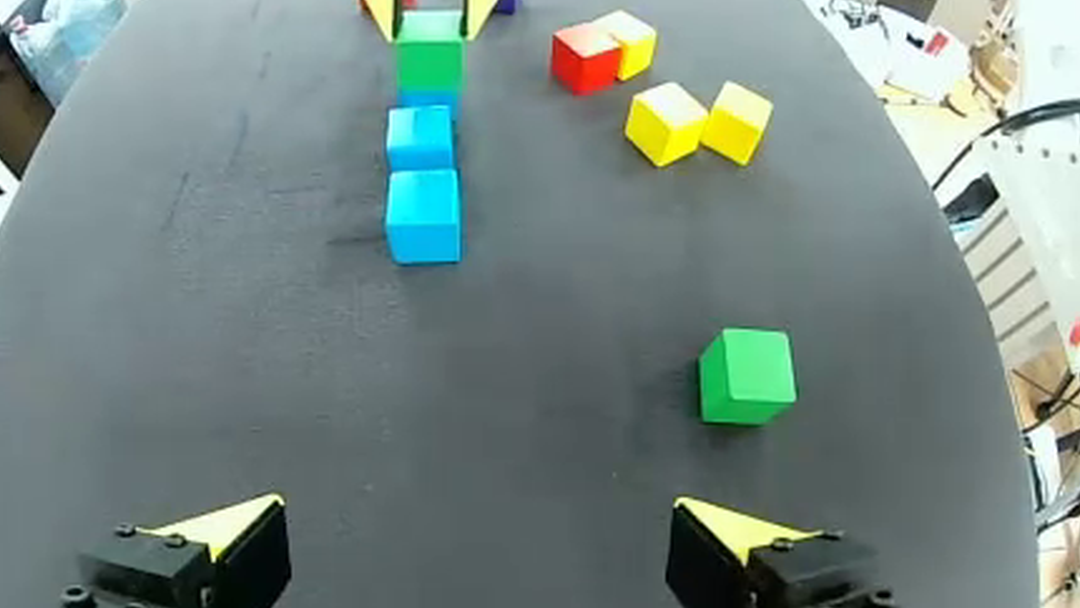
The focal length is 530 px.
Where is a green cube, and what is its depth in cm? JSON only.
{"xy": [433, 36], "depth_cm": 21.9}
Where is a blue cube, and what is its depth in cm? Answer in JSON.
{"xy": [420, 199], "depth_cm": 22.4}
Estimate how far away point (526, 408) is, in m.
0.21
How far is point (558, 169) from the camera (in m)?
0.27
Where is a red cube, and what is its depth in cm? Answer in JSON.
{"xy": [583, 51], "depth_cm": 27.3}
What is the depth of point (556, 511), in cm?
19.2
